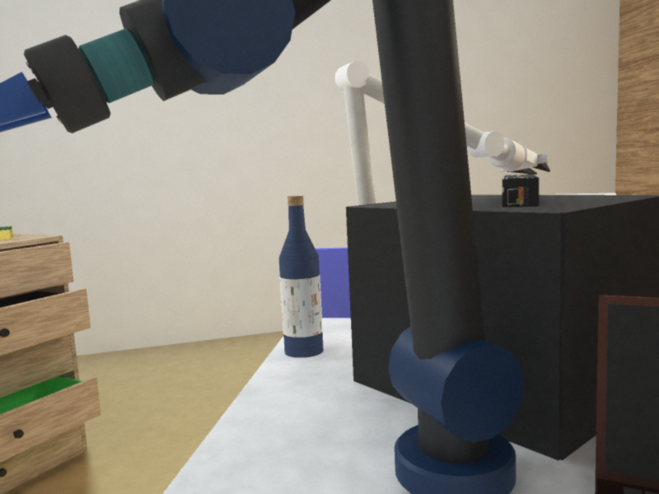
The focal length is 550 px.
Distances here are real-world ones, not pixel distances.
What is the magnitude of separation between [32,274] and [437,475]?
164.6 centimetres

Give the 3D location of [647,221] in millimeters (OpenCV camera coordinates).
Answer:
(429, -34, 740)

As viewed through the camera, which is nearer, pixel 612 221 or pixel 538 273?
pixel 538 273

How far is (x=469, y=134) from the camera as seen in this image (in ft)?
3.723

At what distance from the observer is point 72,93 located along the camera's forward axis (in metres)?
0.403

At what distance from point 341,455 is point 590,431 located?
308 millimetres

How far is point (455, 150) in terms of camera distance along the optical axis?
52.4 cm

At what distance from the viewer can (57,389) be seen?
6.719ft

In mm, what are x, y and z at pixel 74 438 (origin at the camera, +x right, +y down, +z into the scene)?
(-934, 702, 2004)

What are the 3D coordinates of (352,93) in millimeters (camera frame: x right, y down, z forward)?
(46, -315, 1121)

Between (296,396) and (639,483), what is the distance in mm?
470

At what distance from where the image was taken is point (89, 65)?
41.4cm

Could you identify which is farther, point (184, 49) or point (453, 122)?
point (453, 122)

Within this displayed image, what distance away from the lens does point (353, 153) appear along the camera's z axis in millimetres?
1149

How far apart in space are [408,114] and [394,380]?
0.297 metres

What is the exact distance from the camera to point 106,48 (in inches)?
16.46

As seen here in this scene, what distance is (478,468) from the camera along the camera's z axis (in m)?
0.560

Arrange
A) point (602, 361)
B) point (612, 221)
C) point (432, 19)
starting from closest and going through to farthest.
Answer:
1. point (432, 19)
2. point (602, 361)
3. point (612, 221)

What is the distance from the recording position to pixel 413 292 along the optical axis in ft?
1.847

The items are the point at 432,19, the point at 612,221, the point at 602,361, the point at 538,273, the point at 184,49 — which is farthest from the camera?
the point at 612,221

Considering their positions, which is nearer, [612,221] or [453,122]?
[453,122]

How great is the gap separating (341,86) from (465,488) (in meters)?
0.838

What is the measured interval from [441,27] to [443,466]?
1.427 feet
